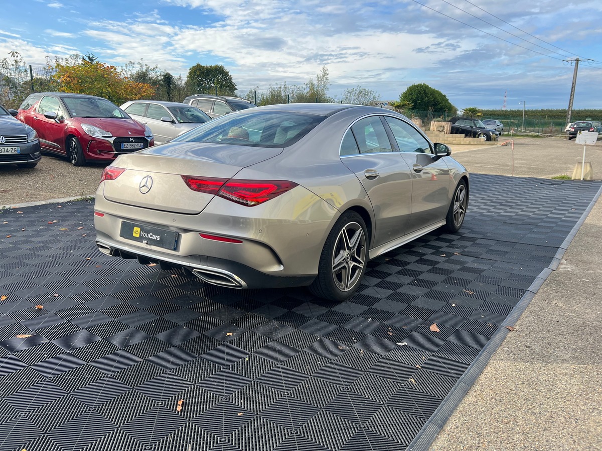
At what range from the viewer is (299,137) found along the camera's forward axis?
347cm

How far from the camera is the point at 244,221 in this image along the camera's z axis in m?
2.88

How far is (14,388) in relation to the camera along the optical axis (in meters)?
2.44

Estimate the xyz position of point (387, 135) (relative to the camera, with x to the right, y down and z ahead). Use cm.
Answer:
(83, -86, 445)

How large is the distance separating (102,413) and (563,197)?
995 centimetres

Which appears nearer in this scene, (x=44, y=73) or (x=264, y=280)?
(x=264, y=280)

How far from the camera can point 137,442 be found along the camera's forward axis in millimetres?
2068

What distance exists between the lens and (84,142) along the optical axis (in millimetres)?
9812

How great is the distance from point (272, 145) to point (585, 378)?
245 centimetres

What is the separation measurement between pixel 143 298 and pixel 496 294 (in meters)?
2.92

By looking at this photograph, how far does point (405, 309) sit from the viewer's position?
11.8 feet

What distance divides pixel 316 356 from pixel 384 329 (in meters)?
0.63

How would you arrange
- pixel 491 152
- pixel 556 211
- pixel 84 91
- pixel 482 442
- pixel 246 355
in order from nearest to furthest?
pixel 482 442 → pixel 246 355 → pixel 556 211 → pixel 84 91 → pixel 491 152

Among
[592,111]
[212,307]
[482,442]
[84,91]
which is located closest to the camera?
[482,442]

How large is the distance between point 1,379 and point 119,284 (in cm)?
146

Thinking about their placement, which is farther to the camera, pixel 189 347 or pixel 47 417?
pixel 189 347

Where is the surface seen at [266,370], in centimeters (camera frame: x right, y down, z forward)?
(-20, 84, 269)

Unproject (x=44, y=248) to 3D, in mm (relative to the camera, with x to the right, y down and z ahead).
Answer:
(-2629, 234, 4770)

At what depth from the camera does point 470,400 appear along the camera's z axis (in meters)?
2.46

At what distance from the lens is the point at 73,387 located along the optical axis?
8.05 ft

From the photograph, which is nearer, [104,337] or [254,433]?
[254,433]

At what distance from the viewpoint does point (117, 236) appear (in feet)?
11.0

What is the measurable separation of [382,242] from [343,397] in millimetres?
1957
